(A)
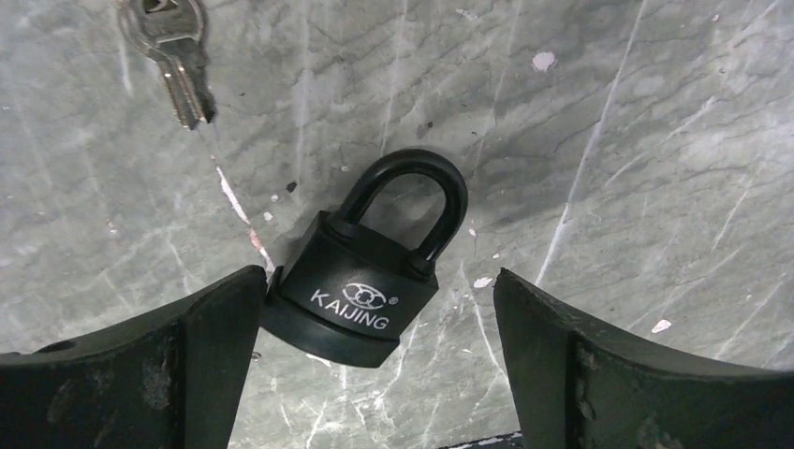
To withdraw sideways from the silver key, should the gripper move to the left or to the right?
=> right
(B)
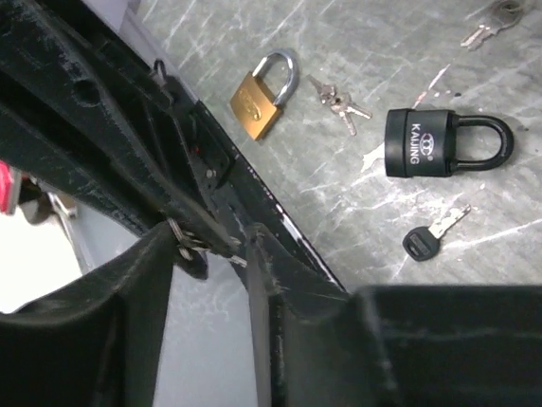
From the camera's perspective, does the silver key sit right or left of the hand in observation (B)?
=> right
